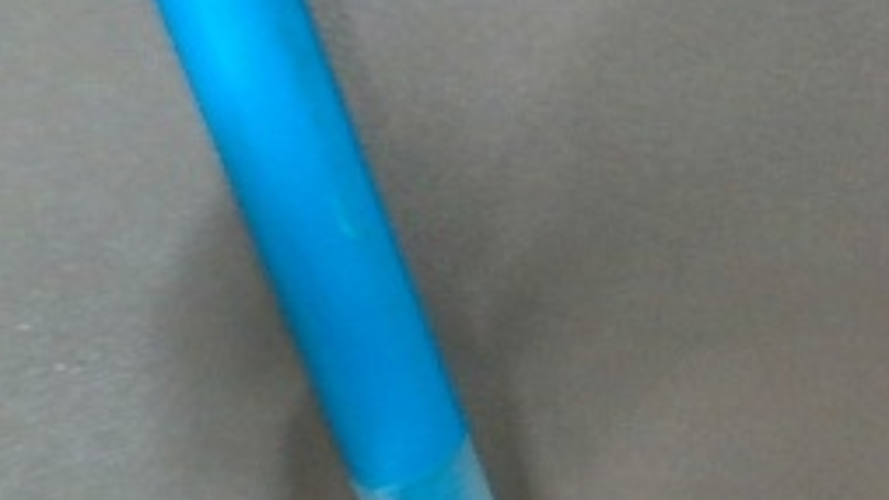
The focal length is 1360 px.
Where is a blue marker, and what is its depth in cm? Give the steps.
Location: (281, 169)
Opposite edges: (242, 209), (365, 159)
Size in pixels = √((365 - 242)² + (209 - 159)²) = 133 px
Real size ≈ 1.5 cm
Distance from the camera = focal length × real size / size in pixels = 1360 × 1.5 / 133 = 15.3 cm
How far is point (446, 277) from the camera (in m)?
0.167
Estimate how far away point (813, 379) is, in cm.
17.3
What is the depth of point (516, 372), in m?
0.170
